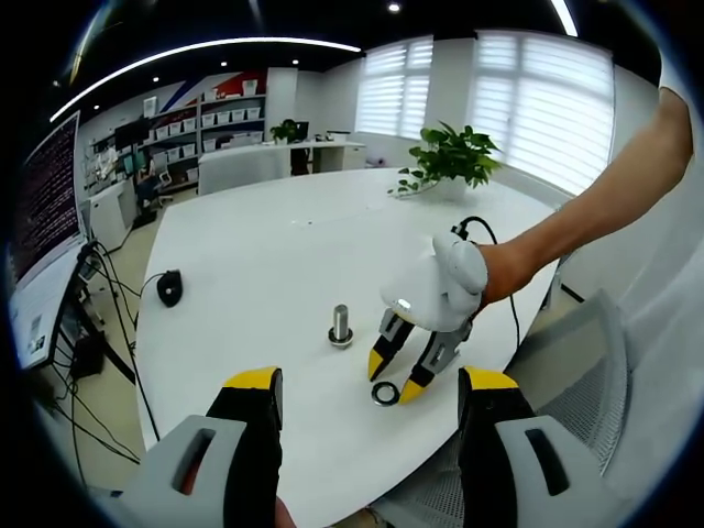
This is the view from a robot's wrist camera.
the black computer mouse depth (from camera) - 33 centimeters
